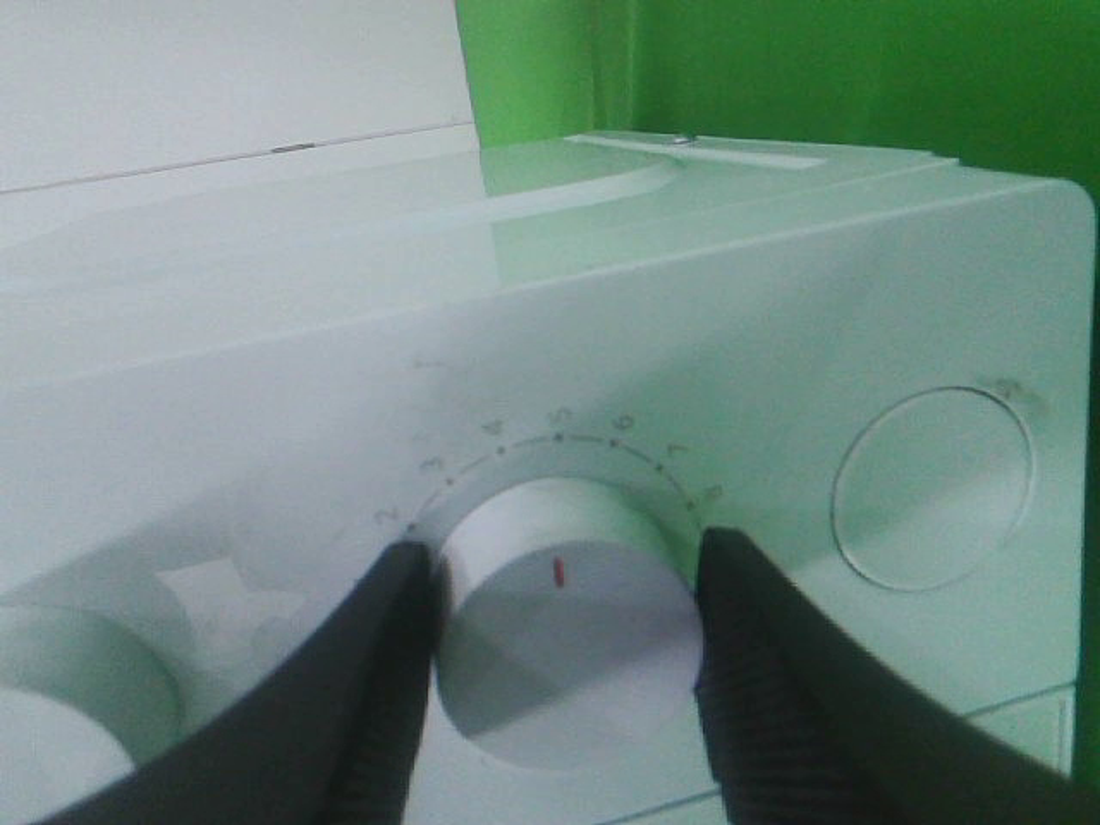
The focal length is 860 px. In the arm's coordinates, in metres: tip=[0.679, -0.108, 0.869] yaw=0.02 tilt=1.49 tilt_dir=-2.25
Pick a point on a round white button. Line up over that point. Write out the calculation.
Round white button: at (934, 485)
Where the gripper would land: (551, 604)
Error right in the picture ≈ -0.011 m, after correcting for the viewing angle (in raw pixels, the point is right of the landing spot)
Error up in the picture ≈ -0.008 m, after correcting for the viewing angle (in raw pixels, the point is above the landing spot)
Picture right, in the arm's axes = (cos(yaw), sin(yaw)) = (cos(0.02), sin(0.02)) = (1.000, 0.020)
Picture up, in the arm's axes = (-sin(yaw), cos(yaw)) = (-0.020, 1.000)
Move = error right × picture right + error up × picture up = -0.011 × (1.000, 0.020) + (-0.008) × (-0.020, 1.000) = (-0.011, -0.008) m
Goal = tip + move = (0.679, -0.108) + (-0.011, -0.008) = (0.668, -0.116) m
Distance to move = √((-0.011)² + (-0.008)²) = 0.014 m
Already lined up (within 0.02 m)? 0.014 < 0.02, so yes
